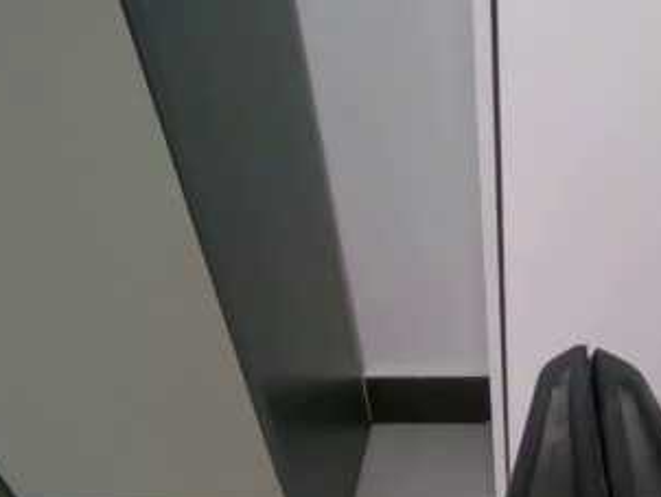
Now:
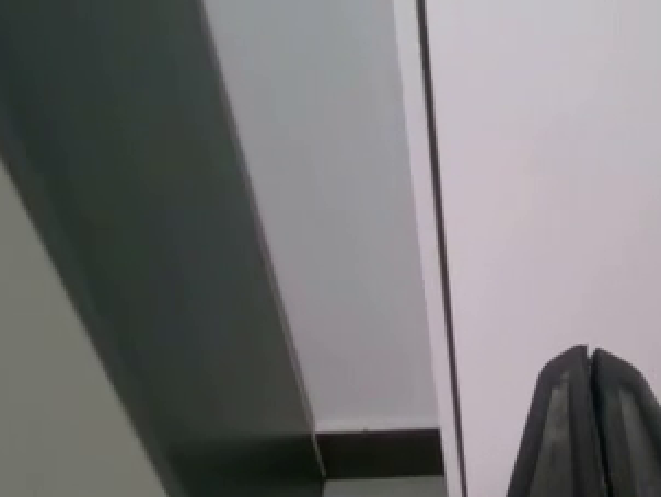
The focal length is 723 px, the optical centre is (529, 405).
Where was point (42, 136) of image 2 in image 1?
[176, 77]
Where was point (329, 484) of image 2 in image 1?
[375, 428]
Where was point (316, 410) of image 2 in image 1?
[367, 356]
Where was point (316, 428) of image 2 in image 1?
[366, 372]
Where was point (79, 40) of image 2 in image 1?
[203, 2]
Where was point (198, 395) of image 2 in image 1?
[276, 318]
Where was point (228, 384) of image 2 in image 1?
[299, 315]
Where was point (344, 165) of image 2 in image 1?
[405, 128]
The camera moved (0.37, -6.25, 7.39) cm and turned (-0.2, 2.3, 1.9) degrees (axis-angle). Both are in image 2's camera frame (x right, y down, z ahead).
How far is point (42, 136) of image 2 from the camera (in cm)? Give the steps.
Match in image 1: (176, 77)
Lens distortion: small
Corrected for the turn = (176, 77) rotated by (0.2, -2.3, -1.9) degrees = (128, 80)
Shift in x = 128 − 42 = 86 px
Pixels from centre = 128 − 529 = -401 px
Depth = (focal length × move right − pixels from centre × move ahead) / shift = (723 × 0.37 − (-401) × 7.39) / 86 = (267.51 − (-2963.39)) / 86 = 3230.9 / 86 = 37.6 cm
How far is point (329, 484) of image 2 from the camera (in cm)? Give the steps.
Match in image 1: (375, 428)
Lens distortion: small
Corrected for the turn = (375, 428) rotated by (0.2, -2.3, -1.9) degrees = (345, 431)
Shift in y = 431 − 484 = -53 px
Pixels from centre = 431 − 405 = 26 px
Depth = (focal length × move down − pixels from centre × move ahead) / shift = (723 × (-6.25) − 26 × 7.39) / (-53) = (-4518.75 − 192.14) / (-53) = -4710.89 / (-53) = 88.9 cm
